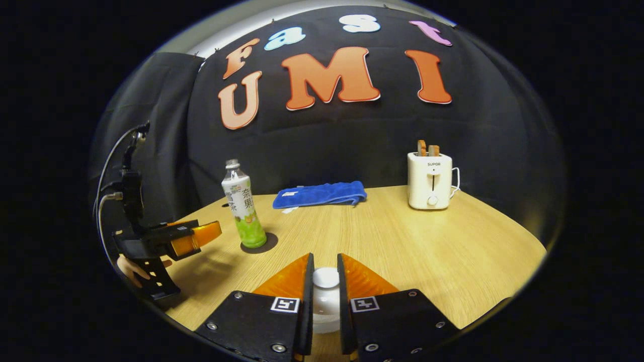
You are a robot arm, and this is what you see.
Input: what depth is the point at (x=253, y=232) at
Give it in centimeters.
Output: Roughly 33.5 cm.
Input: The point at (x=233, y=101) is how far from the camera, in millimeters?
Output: Estimated at 656 mm.
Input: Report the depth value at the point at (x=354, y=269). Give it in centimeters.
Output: 11.6 cm, roughly.
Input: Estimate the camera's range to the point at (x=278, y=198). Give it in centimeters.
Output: I'd estimate 69.6 cm.
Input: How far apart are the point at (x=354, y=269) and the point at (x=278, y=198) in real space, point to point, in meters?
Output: Looks like 0.621 m.
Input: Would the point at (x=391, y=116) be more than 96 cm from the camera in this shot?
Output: No.
